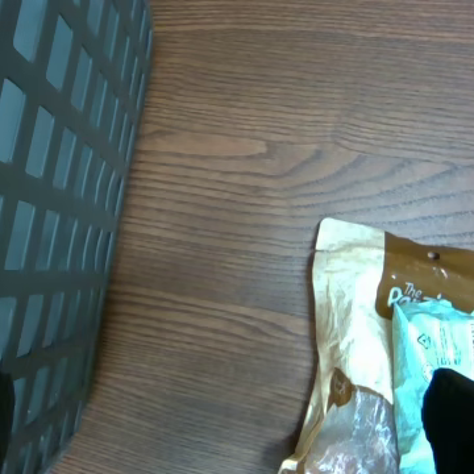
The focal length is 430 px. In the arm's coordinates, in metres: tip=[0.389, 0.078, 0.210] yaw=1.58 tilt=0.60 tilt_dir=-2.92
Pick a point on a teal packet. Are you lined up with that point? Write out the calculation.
Teal packet: pixel (447, 337)
Going straight down, the gripper lands at: (250, 322)
Offset right in the picture ≈ 0.116 m
Offset up in the picture ≈ -0.004 m
Picture right, in the arm's axes = (cos(yaw), sin(yaw)) = (cos(1.58), sin(1.58)) = (-0.009, 1.000)
Picture up, in the arm's axes = (-sin(yaw), cos(yaw)) = (-1.000, -0.009)
Move = offset right · picture right + offset up · picture up = 0.116 · (-0.009, 1.000) + (-0.004) · (-1.000, -0.009) = (0.003, 0.116) m
Goal = tip + move = (0.389, 0.078) + (0.003, 0.116) = (0.392, 0.194) m
Length of the move = √(0.003² + 0.116²) = 0.116 m
Lined up (within 0.02 m)? 0.116 ≥ 0.02, so no
